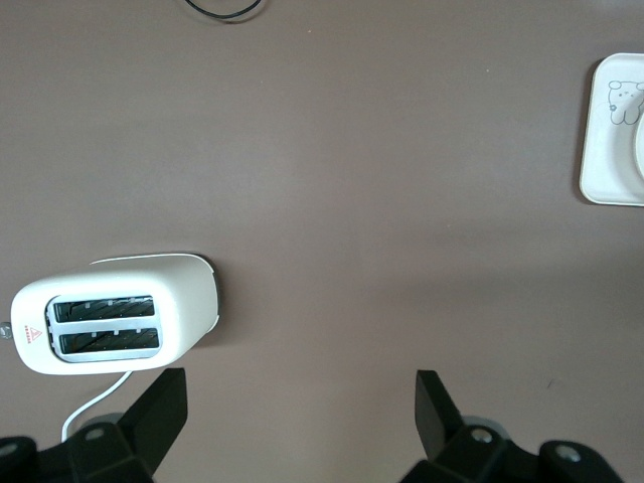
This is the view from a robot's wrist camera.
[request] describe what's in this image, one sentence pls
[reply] A top-down view of a white two-slot toaster on a plain greyish-brown surface, with a white tray with a cartoon animal drawing partly in view at the right and black gripper parts along the bottom edge.
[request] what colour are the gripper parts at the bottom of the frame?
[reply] Black
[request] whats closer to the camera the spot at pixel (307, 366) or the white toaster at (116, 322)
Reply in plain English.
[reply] Closer: the white toaster at (116, 322)
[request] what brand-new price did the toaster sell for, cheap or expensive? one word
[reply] Unknown
